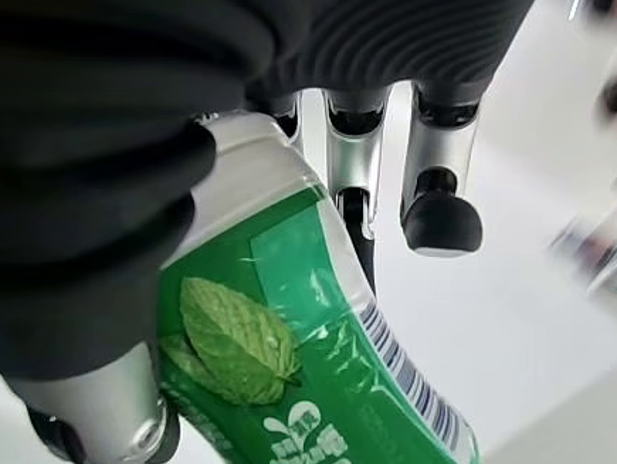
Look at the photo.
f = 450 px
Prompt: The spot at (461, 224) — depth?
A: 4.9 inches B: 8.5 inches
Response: A

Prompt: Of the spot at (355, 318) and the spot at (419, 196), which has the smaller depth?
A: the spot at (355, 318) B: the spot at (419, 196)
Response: A

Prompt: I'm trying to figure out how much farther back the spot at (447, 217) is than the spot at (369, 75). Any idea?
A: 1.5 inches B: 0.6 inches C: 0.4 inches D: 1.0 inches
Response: A

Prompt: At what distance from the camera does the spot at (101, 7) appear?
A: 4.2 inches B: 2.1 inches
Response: B

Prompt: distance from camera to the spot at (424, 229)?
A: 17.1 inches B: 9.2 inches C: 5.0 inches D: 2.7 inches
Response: C

